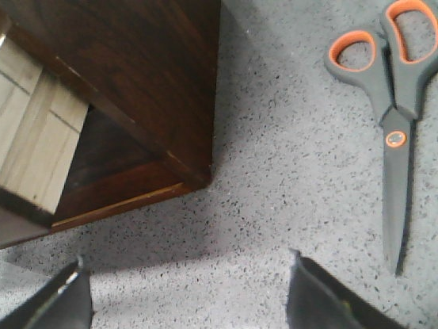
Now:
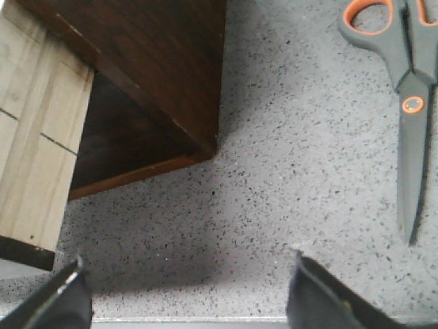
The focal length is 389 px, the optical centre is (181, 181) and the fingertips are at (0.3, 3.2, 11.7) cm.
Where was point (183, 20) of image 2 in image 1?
[177, 56]
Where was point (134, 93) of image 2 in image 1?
[129, 127]
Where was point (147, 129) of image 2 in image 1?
[142, 160]
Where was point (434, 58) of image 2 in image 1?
[414, 95]
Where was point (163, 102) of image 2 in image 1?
[158, 135]
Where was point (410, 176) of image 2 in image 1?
[395, 208]
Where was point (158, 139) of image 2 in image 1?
[154, 169]
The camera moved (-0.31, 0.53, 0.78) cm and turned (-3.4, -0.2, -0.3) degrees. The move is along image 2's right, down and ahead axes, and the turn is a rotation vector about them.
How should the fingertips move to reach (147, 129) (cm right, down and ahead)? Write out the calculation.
In image 1: (142, 160)
Lens distortion: small
With the camera's turn undone = (142, 160) rotated by (3.4, 0.2, 0.3) degrees = (143, 137)
Parallax in y = 137 - 129 = 8 px, too small to triangulate
Estimated depth ~ 27.8 cm
Right of the camera = (x - centre x) * depth / focal length = (147 - 181) * 27.8 / 389 = -2.4 cm
Down from the camera = (y - centre y) * depth / focal length = (129 - 181) * 27.8 / 389 = -3.7 cm
From the fingertips = (right, down, depth) - fingertips = (-2.4, -3.7, 27.8) - (0.3, 3.2, 11.7) = (-2.7, -6.9, 16.1) cm
Is that point where the fingertips would close? no
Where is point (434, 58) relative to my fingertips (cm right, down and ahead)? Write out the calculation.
In image 1: (414, 95)
Lens distortion: small
With the camera's turn undone = (414, 95) rotated by (3.4, 0.2, 0.3) degrees = (420, 71)
Parallax in x = 420 - 434 = -14 px
Pixels from centre = 420 - 181 = 239 px
Depth = (focal length * move right - pixels from centre * move ahead) / parallax = (389 * (-0.31) - 239 * 0.78) / (-14) = (-120.59 - 186.42) / (-14) = -307.01 / (-14) = 21.9 cm
Right of the camera ~ 14.1 cm
Down from the camera ~ -6.8 cm
From the fingertips = (right, down, depth) - fingertips = (14.1, -6.8, 21.9) - (0.3, 3.2, 11.7) = (13.8, -10.0, 10.2) cm
Is that point where the fingertips would close? no
